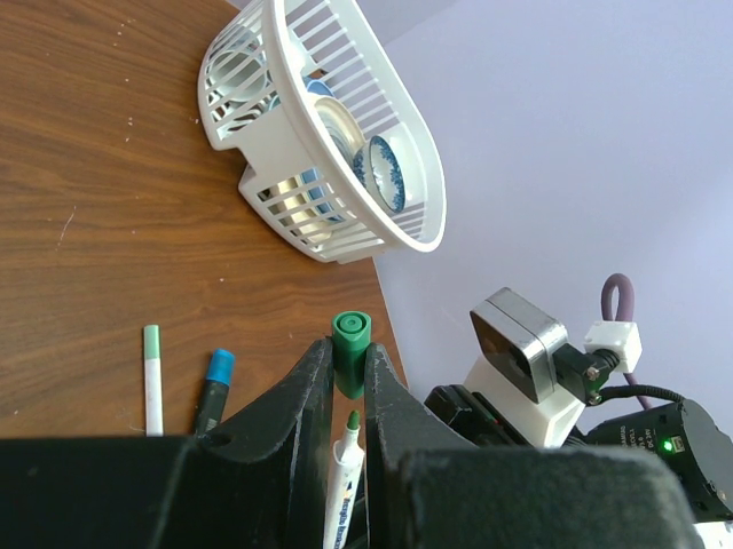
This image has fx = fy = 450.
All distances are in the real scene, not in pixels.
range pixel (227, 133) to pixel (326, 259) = 211 mm
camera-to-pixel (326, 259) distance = 632 mm
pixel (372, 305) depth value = 767 mm
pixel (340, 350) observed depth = 137 mm
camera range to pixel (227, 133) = 511 mm
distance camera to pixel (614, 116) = 684 mm
